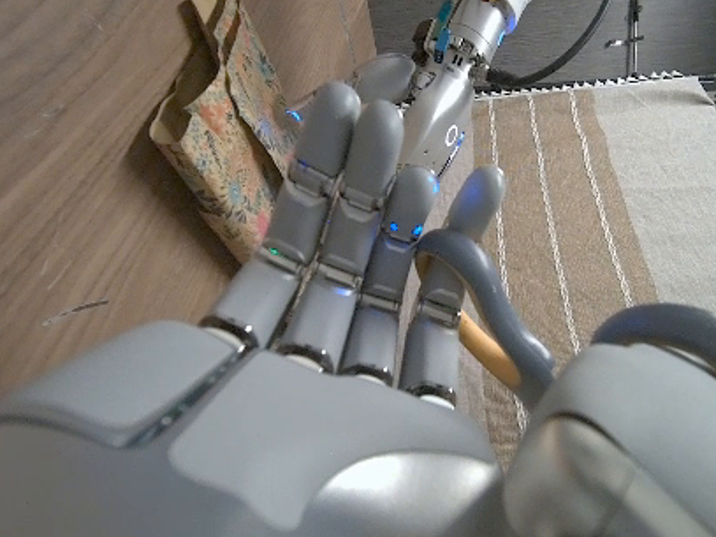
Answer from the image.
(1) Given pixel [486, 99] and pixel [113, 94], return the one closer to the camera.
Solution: I'd say pixel [113, 94].
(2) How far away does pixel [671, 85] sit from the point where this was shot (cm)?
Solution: It's roughly 97.4 centimetres from the lens.
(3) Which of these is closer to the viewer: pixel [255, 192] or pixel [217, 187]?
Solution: Should be pixel [217, 187].
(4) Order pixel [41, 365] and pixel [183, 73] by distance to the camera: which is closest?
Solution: pixel [41, 365]
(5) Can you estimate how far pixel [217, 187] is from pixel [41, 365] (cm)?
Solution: Approximately 13.8 centimetres.
